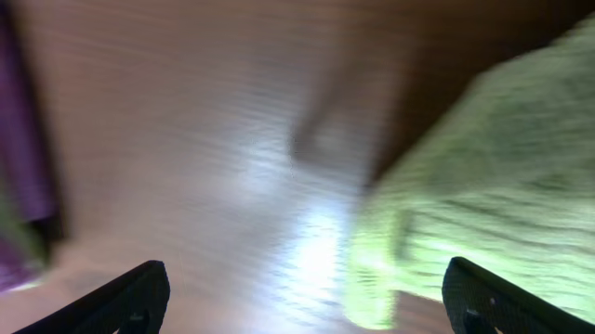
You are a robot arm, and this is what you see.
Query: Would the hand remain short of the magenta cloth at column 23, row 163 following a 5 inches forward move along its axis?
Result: No.
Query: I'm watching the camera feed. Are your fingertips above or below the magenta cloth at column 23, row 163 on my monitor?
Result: Below.
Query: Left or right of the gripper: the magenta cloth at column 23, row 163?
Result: left
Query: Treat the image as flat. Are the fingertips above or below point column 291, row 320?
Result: Above.
